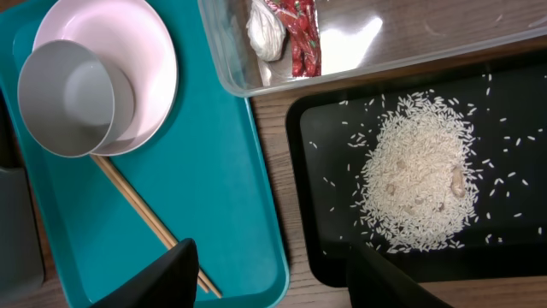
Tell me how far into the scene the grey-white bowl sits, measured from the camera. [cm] Somewhere near 33.1 centimetres.
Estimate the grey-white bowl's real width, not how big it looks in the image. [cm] It's about 11.9 centimetres across.
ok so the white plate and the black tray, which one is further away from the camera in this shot Looks like the white plate.
